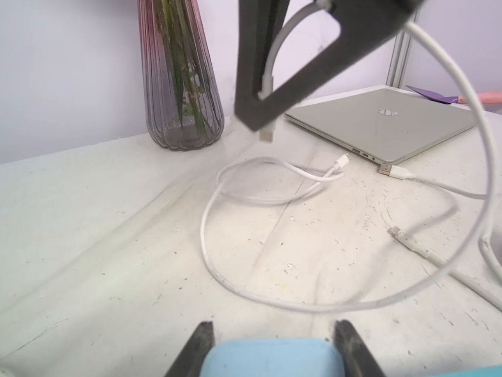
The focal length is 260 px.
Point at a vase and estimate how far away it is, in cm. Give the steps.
Position in the image: (182, 100)
Edges: (142, 56), (207, 47)
Apparent span = √((207 − 142)² + (56 − 47)²) = 66 px
Real span ≈ 7.8 cm
Depth = focal length × real span ÷ apparent span = 260 × 7.8 ÷ 66 = 30.7 cm
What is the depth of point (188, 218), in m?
0.215
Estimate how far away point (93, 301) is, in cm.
15.5
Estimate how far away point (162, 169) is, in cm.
27.2
